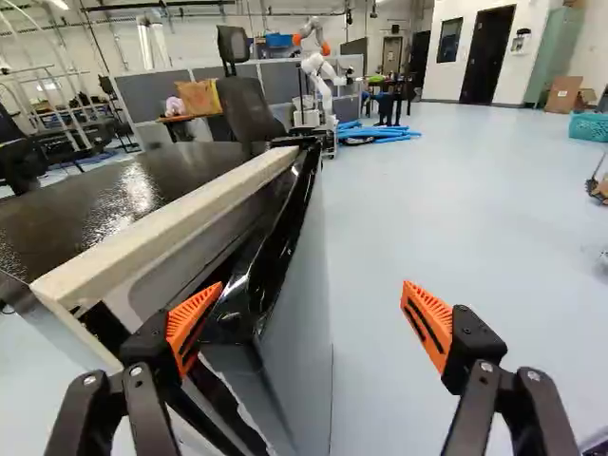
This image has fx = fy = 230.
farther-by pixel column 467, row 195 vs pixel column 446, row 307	1.80 metres.
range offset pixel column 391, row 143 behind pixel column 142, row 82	0.99 metres.
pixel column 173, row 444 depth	0.08 metres.
